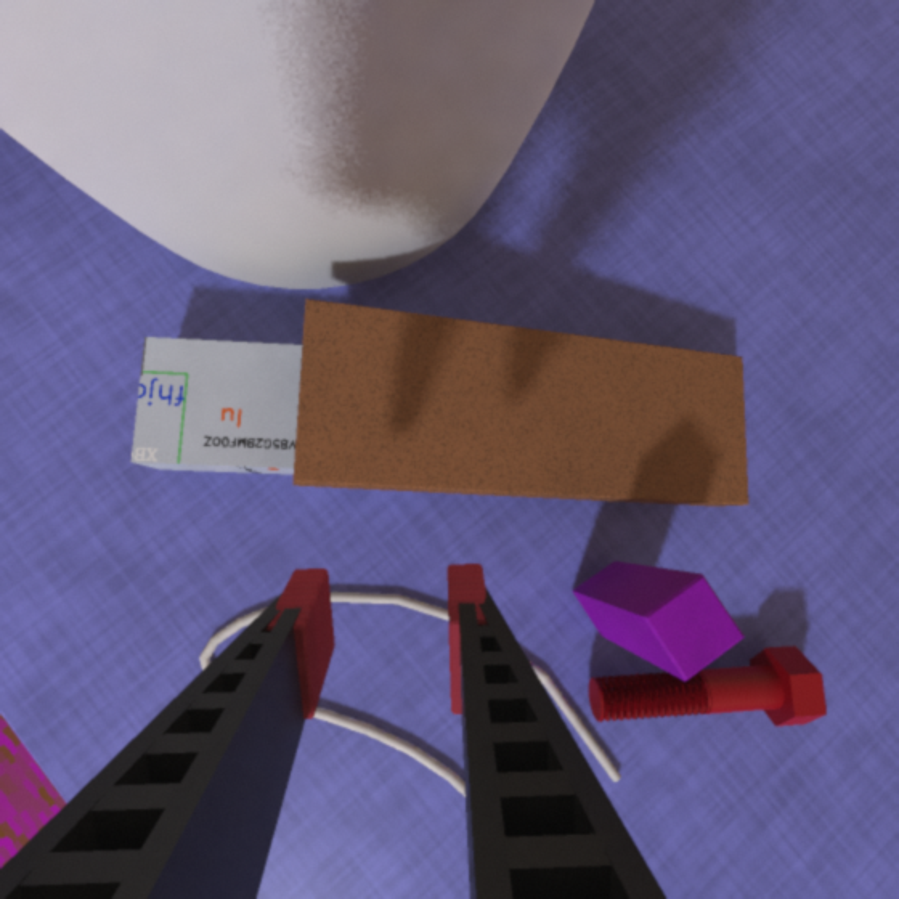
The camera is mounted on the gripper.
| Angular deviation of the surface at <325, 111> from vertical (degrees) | 3 |
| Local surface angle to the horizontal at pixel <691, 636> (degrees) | 0 |
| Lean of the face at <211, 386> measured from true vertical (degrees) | 90 |
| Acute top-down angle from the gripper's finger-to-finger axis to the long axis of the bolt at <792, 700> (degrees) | 1 |
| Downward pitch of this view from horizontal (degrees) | 81 |
